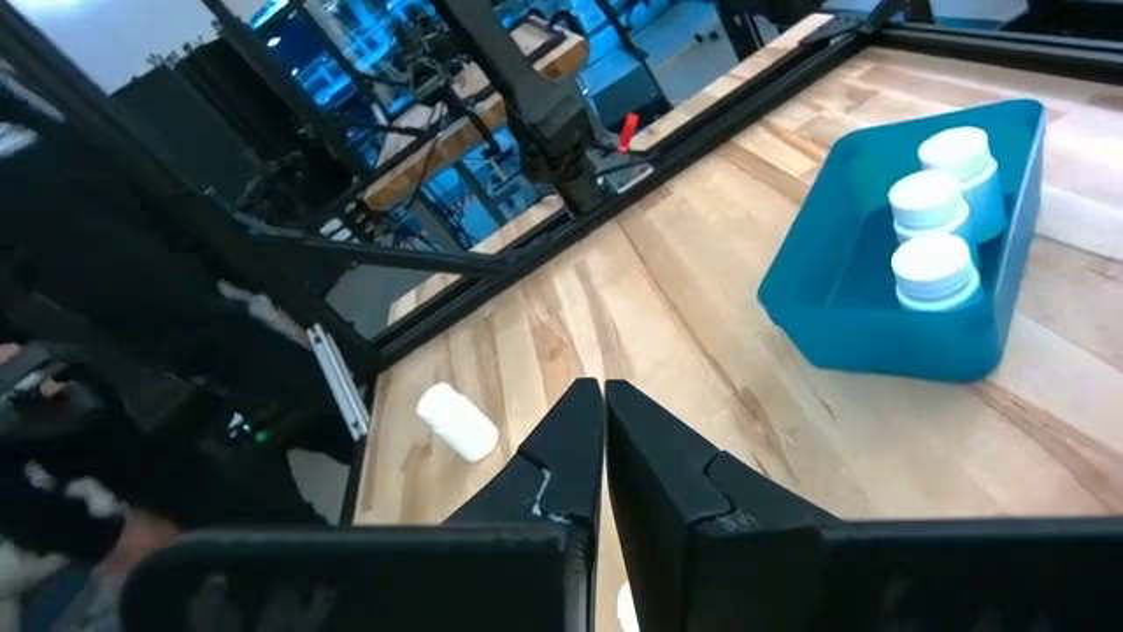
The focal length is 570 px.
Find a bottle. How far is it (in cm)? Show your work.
Pixel: (934, 265)
Endpoints: (929, 234), (942, 311)
Size in the image = √((942 - 929)² + (311 - 234)²) = 78 px
Physical size ≈ 4.4 cm
Distance from the camera = focal length · physical size / size in the image = 570 · 4.4 / 78 = 32.2 cm
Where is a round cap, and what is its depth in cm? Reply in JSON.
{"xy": [953, 151], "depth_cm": 34.9}
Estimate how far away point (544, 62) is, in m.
1.574
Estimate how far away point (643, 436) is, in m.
0.081
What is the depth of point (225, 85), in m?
3.471
